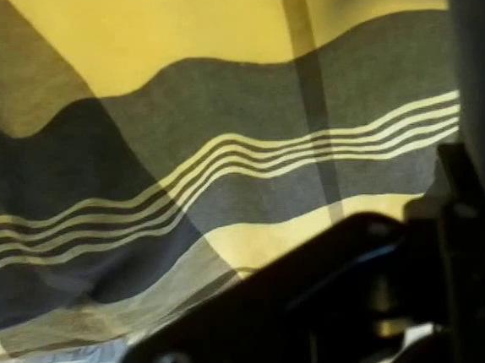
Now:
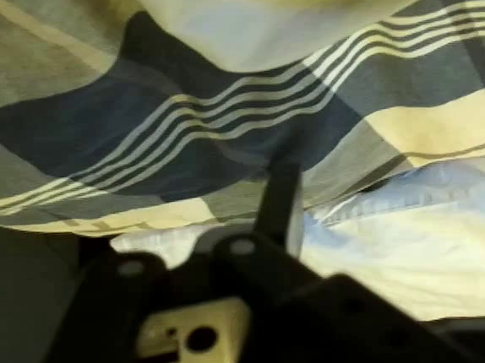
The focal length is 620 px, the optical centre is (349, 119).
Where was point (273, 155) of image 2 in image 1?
[100, 280]
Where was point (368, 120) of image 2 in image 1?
[207, 237]
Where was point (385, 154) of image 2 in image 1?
[217, 270]
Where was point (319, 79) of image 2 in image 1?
[173, 200]
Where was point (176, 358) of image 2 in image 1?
on the gripper
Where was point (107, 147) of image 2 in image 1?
out of view
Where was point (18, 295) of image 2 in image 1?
out of view
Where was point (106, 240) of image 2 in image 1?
out of view
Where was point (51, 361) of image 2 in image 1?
on the gripper
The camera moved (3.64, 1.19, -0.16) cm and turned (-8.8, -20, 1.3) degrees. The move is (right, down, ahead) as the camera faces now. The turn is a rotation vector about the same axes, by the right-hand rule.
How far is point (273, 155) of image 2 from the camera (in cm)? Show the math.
Same point in image 1: (100, 280)
Lens distortion: small
Corrected for the turn = (100, 280) rotated by (8.8, 20, -1.3) degrees = (335, 176)
Disparity in x = 335 - 273 = 62 px
Pixels from centre = 335 - 349 = -14 px
Depth = (focal length × move right - pixels from centre × move ahead) / disparity = (620 × 3.64 - (-14) × (-0.16)) / 62 = (2256.8 - 2.24) / 62 = 2254.56 / 62 = 36.4 cm
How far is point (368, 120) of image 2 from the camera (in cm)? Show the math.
Same point in image 1: (207, 237)
Lens distortion: small
Corrected for the turn = (207, 237) rotated by (8.8, 20, -1.3) degrees = (429, 139)
Disparity in x = 429 - 368 = 61 px
Pixels from centre = 429 - 349 = 80 px
Depth = (focal length × move right - pixels from centre × move ahead) / disparity = (620 × 3.64 - 80 × (-0.16)) / 61 = (2256.8 - (-12.8)) / 61 = 2269.6 / 61 = 37.2 cm
